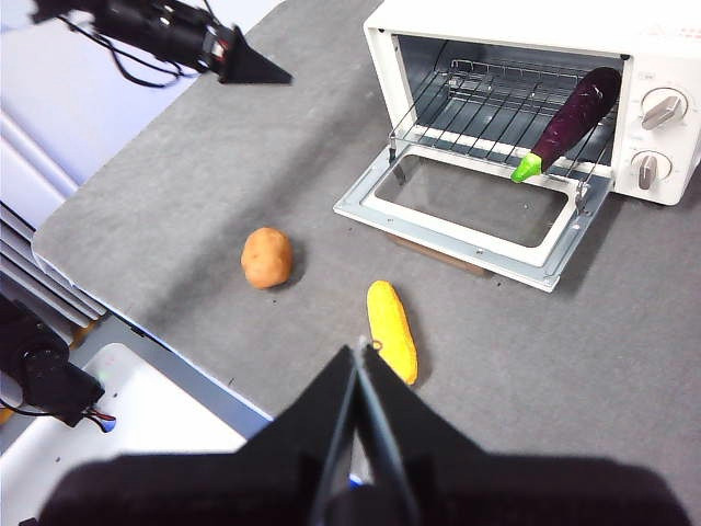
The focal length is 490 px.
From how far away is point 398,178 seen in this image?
27.54 inches

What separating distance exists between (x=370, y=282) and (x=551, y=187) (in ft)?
0.777

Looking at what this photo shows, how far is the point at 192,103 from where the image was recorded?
97.7cm

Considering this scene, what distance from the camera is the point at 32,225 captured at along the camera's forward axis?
1.456 m

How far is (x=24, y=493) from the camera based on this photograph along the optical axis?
563mm

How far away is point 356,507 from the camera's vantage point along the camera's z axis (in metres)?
0.086

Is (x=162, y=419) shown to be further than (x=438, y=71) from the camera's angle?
No

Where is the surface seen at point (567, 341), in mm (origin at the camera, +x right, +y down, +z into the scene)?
(209, 80, 498)

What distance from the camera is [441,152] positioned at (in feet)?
2.123

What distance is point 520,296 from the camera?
541 mm

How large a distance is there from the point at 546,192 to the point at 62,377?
59.6cm

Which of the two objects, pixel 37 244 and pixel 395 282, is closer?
pixel 395 282

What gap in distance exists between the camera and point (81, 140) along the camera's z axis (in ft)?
4.798

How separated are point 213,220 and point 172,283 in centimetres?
11.6

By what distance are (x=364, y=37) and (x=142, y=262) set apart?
0.573m

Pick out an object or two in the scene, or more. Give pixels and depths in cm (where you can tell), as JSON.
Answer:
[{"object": "eggplant", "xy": [573, 117], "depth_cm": 51.1}, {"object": "open door", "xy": [464, 213], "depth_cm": 63.1}, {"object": "wire rack", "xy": [483, 106]}, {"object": "bright green stem cap", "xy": [527, 169], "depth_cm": 51.7}]

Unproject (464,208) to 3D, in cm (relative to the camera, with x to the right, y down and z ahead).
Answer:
(13.6, -6.8, 63.5)

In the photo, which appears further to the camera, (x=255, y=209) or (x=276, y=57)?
(x=276, y=57)
